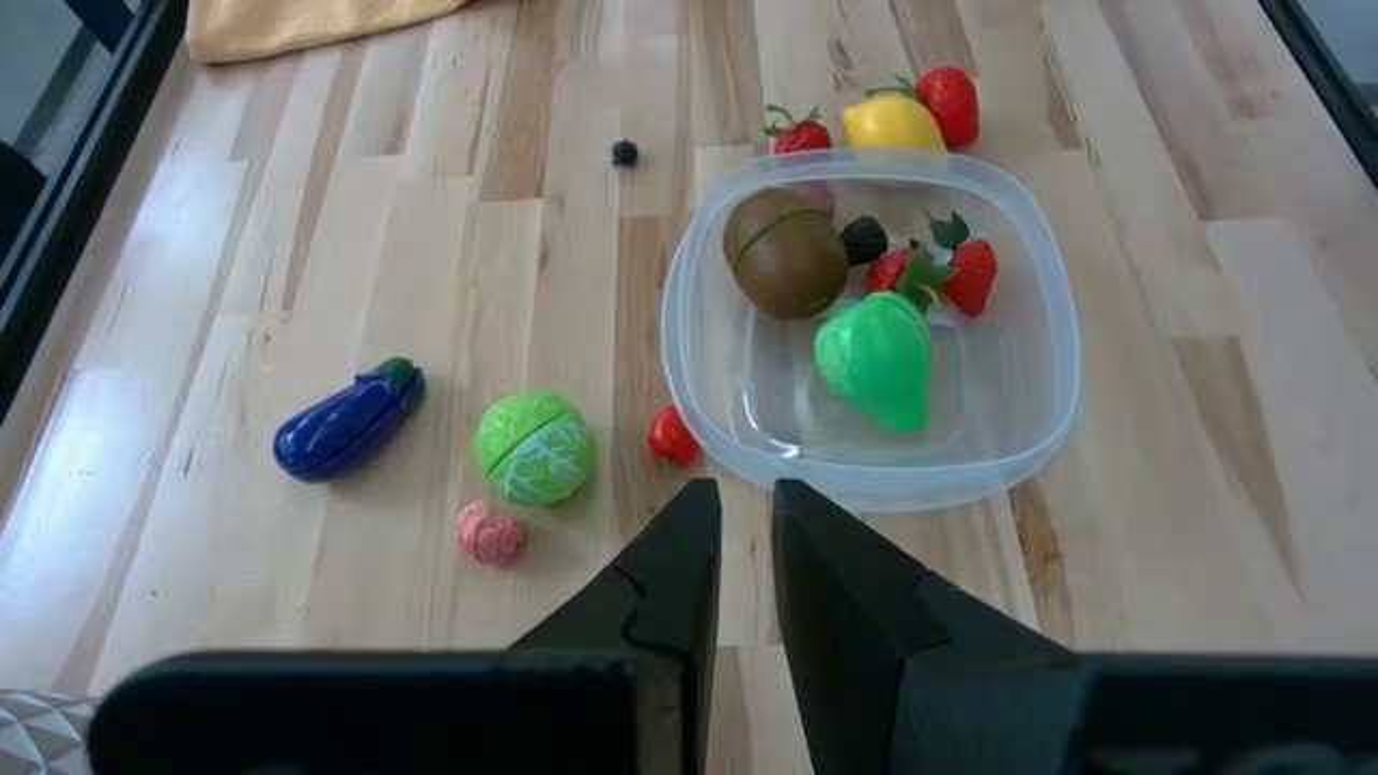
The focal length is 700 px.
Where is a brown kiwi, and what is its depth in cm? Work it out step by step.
Location: (784, 250)
Opposite edges: (734, 279), (836, 228)
Size in pixels = sqrt((836 - 734)^2 + (279 - 228)^2) = 114 px
Actual size: about 5.4 cm
Distance from the camera = focal length * actual size / size in pixels = 700 * 5.4 / 114 = 33.2 cm
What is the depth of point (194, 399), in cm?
35.2
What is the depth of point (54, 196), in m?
0.397
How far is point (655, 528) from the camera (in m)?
0.085
